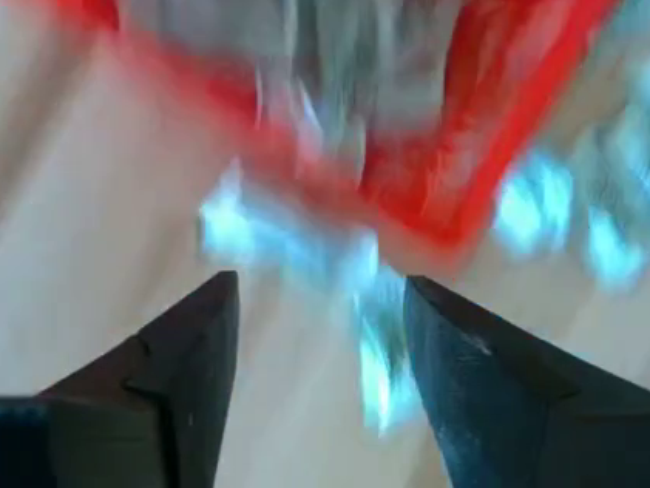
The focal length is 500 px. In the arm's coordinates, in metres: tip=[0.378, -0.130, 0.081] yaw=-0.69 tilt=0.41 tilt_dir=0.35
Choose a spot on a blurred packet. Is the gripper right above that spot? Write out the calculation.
Blurred packet: pixel (287, 233)
Going straight down, the gripper lands at: (266, 266)
Gap right in the image ≈ 0.007 m
Gap up in the image ≈ 0.011 m
Image right, in the arm's axes = (cos(yaw), sin(yaw)) = (cos(-0.69), sin(-0.69)) = (0.771, -0.637)
Image up, in the arm's axes = (-sin(yaw), cos(yaw)) = (0.637, 0.771)
Move = gap right × image right + gap up × image up = 0.007 × (0.771, -0.637) + 0.011 × (0.637, 0.771) = (0.012, 0.004) m
Target = tip + move = (0.378, -0.130) + (0.012, 0.004) = (0.390, -0.126) m
Length of the move = √(0.012² + 0.004²) = 0.013 m
Lined up (within 0.02 m)? 0.013 < 0.02, so yes
